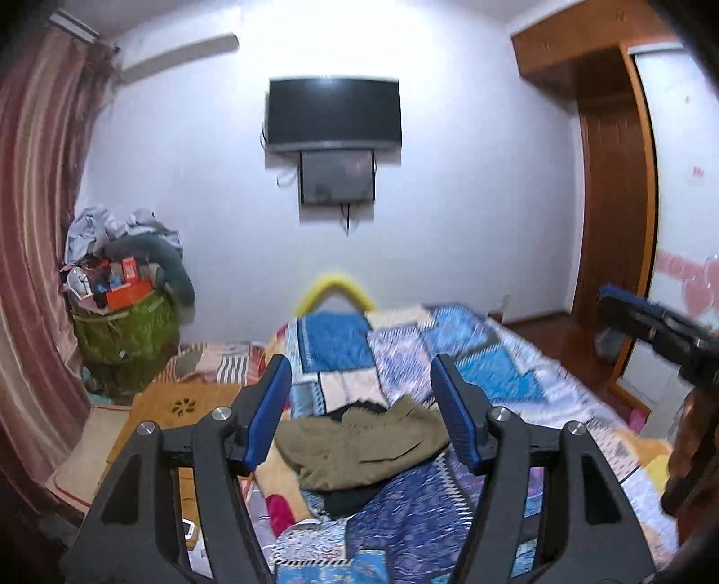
Find the distance between the olive pants @ (359, 442) and the camera.
1) 0.46 m 2) 1.36 m 3) 2.32 m 4) 0.79 m
1) 0.46 m
The patchwork quilt @ (494, 359) is less than 1.7 m from camera, true?
1) Yes 2) No
1) Yes
Guess how far the green bag @ (128, 330) is from the lens.
1) 0.98 m 2) 0.57 m
1) 0.98 m
How much distance separates the camera from the point at (259, 171)?
1) 1.34 m 2) 2.50 m 3) 0.72 m 4) 0.38 m
1) 1.34 m
What's the depth of the point at (361, 54) in this frame?
1) 2.22 m 2) 0.36 m 3) 0.66 m 4) 1.21 m
4) 1.21 m
camera to the point at (450, 109) distance pls
1) 0.71 m 2) 1.41 m
2) 1.41 m
